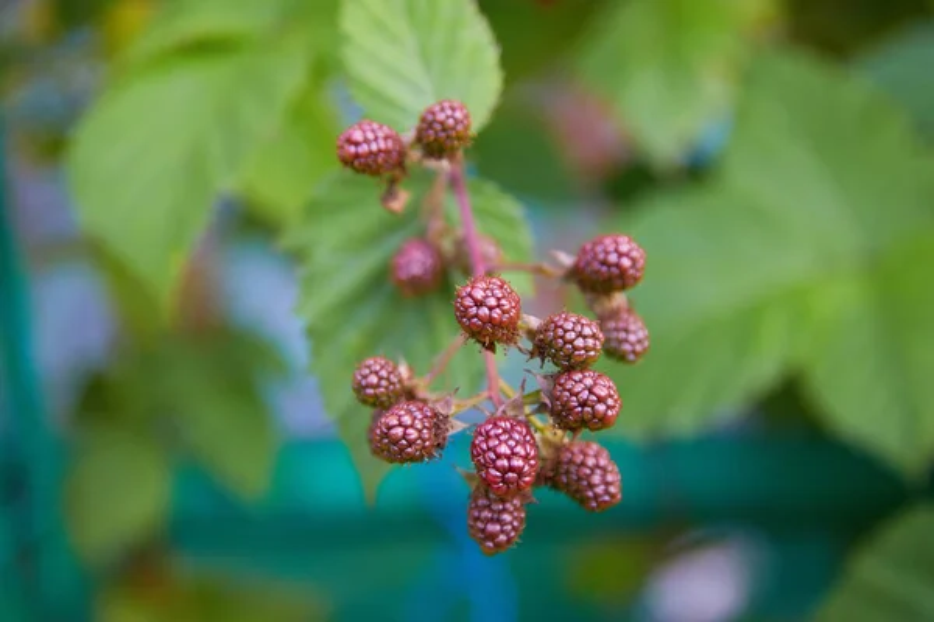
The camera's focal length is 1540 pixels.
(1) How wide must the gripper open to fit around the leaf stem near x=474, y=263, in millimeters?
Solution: 3 mm
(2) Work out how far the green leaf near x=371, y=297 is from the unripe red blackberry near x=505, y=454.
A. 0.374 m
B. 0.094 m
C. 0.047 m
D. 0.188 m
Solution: B
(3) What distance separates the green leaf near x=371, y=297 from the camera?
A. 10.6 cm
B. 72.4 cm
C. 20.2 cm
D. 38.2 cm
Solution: D
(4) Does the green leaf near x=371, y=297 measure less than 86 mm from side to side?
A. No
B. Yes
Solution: B
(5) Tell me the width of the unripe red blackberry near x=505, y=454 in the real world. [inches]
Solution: 0.6 in
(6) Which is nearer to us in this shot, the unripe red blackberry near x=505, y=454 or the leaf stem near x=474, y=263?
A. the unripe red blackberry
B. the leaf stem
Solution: A
